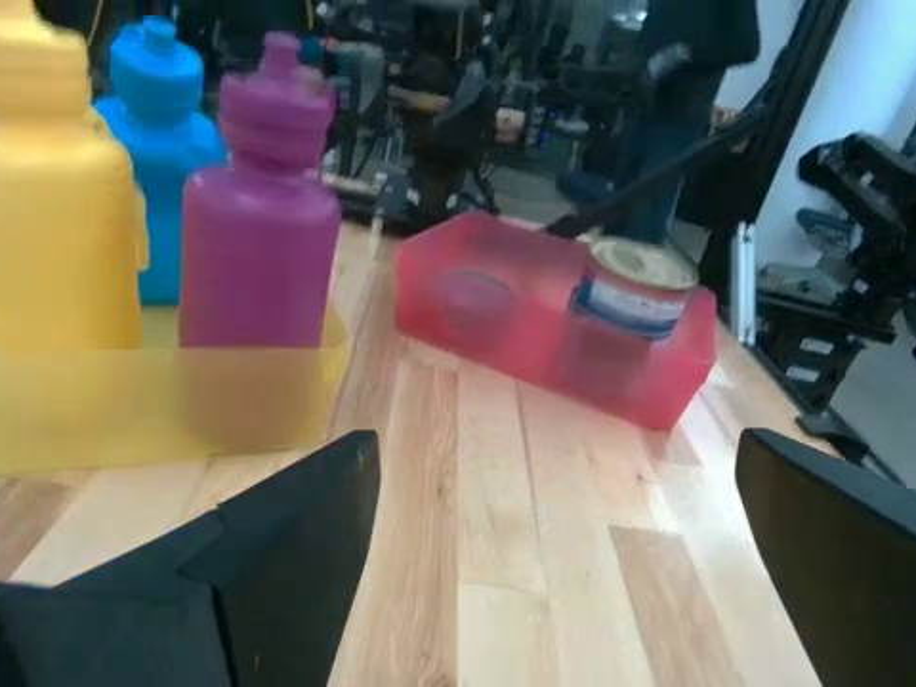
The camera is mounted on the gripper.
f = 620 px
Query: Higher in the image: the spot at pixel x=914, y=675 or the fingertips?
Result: The fingertips.
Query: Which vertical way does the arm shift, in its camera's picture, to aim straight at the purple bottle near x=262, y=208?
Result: Up.
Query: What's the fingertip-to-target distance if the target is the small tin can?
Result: Approx. 34.4 cm.
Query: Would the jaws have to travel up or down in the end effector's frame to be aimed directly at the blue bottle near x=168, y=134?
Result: Up.
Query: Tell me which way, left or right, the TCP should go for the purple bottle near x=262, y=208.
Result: Left.
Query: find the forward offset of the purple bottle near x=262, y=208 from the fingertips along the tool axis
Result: Approx. 18.5 cm.
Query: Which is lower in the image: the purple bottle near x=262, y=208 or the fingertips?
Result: The fingertips.
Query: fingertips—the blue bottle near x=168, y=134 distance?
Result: Approx. 37.1 cm.
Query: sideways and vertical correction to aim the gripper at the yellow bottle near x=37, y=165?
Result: Left by 20.7 cm / up by 4.1 cm.
